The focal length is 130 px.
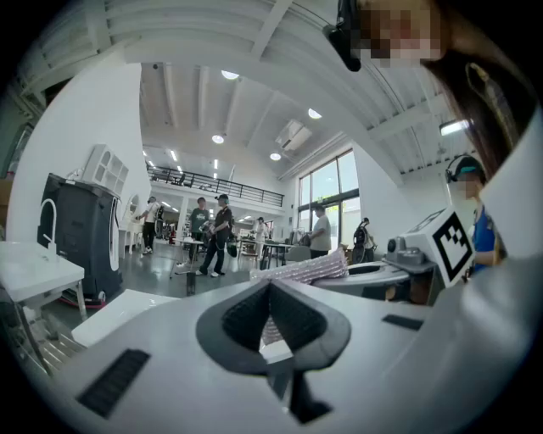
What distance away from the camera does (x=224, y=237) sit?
229.9cm

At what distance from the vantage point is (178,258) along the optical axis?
2947 millimetres

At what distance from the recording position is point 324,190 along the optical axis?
521.3cm

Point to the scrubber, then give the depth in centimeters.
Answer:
[310,270], 14.2 centimeters

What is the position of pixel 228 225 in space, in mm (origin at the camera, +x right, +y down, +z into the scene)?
(-787, 179, 2367)

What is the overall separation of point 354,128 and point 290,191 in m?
5.56

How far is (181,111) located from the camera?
419.0 centimetres

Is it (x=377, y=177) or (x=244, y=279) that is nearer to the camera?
(x=244, y=279)

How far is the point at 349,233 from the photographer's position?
12.744 ft

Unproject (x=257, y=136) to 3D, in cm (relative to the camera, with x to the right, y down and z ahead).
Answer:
(-61.8, -400.9, 572.0)

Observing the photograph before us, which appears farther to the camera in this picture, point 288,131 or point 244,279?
point 288,131

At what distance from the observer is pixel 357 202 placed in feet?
12.43

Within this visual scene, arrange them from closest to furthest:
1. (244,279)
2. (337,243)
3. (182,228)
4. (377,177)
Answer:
(244,279) < (377,177) < (337,243) < (182,228)

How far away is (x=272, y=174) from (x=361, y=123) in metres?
6.30

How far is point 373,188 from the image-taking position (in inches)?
119.34

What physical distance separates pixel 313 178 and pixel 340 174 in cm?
160.0

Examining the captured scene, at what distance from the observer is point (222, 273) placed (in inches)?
93.11

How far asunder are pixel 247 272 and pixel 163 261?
2.00 meters
